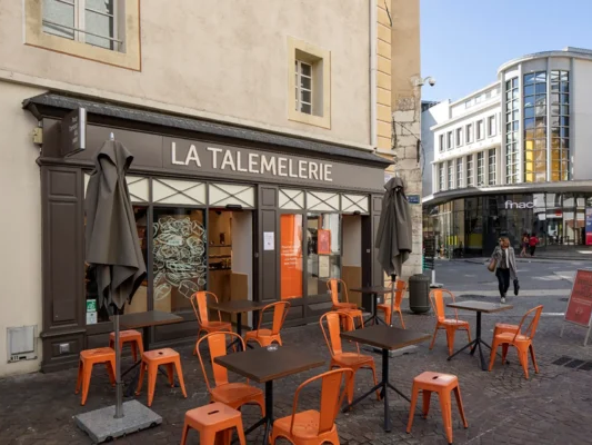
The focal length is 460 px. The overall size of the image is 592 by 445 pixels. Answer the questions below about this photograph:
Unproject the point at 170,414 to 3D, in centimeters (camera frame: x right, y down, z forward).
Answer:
(-134, 205, 493)

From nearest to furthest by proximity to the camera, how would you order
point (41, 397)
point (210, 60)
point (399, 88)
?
point (41, 397)
point (210, 60)
point (399, 88)

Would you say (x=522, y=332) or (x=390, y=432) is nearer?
(x=390, y=432)

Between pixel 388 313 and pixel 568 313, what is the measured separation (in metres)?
3.38

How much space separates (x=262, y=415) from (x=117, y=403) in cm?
145

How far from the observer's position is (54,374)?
20.9 feet

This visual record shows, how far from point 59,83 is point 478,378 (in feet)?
23.6

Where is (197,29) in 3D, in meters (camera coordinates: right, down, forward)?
(-1.76, -3.44, 8.21)

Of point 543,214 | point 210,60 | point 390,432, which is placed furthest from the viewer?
point 543,214

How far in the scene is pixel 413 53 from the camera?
14447 mm

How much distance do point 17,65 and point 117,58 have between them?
4.64ft

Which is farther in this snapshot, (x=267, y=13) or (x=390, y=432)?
(x=267, y=13)

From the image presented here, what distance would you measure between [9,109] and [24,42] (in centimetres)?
98

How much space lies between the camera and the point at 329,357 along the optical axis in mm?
7070

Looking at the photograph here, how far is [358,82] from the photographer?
11172 millimetres

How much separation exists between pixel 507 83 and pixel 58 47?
33582 millimetres

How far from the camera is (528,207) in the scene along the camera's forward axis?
3118 centimetres

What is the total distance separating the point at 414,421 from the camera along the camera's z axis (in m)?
4.79

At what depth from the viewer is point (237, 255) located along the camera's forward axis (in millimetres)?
9381

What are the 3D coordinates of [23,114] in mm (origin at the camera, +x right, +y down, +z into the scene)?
(-3754, -1495, 6421)

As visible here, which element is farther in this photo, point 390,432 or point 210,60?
point 210,60

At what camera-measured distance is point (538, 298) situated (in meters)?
13.0

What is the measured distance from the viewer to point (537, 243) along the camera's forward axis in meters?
29.9
